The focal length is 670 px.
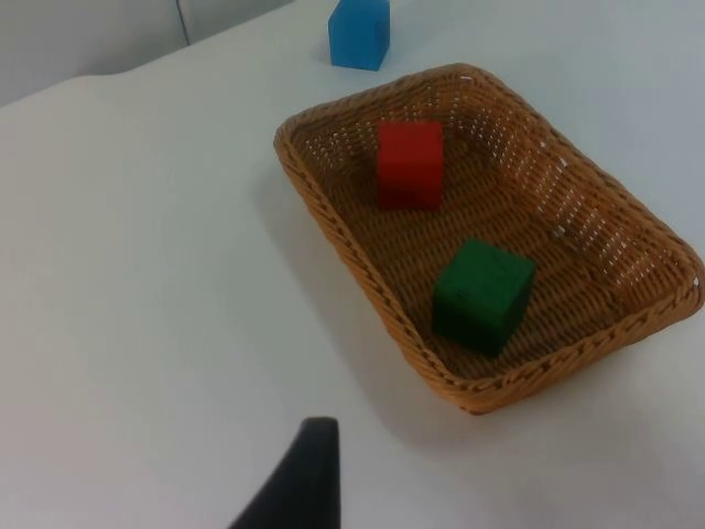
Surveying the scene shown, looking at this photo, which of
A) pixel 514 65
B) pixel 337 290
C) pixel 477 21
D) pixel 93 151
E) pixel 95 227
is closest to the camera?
pixel 337 290

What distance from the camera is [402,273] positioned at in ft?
1.655

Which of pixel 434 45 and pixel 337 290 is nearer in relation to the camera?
pixel 337 290

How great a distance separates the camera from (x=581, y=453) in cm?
41.5

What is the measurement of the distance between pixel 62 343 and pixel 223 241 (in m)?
0.141

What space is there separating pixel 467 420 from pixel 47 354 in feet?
0.975

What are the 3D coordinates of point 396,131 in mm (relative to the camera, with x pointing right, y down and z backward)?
(31, -114, -531)

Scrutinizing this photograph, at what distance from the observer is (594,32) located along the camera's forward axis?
0.716 meters

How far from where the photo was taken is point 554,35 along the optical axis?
2.348ft

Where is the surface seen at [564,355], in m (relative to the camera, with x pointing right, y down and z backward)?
(0.120, 0.045, -0.391)

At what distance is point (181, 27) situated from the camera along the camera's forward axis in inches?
29.67

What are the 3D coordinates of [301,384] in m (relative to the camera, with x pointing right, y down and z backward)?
(-0.038, 0.072, -0.456)

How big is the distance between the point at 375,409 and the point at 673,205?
300mm

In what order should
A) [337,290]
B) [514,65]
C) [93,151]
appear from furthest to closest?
1. [514,65]
2. [93,151]
3. [337,290]

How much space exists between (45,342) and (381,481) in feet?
0.866

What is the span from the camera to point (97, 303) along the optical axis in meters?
0.512

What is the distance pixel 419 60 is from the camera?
0.701 meters

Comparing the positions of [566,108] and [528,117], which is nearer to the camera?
[528,117]

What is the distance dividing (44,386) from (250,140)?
28.4 cm

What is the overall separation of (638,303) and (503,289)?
0.106 meters

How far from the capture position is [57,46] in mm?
684

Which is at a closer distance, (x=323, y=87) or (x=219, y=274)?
(x=219, y=274)

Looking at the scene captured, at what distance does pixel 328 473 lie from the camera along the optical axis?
94 millimetres
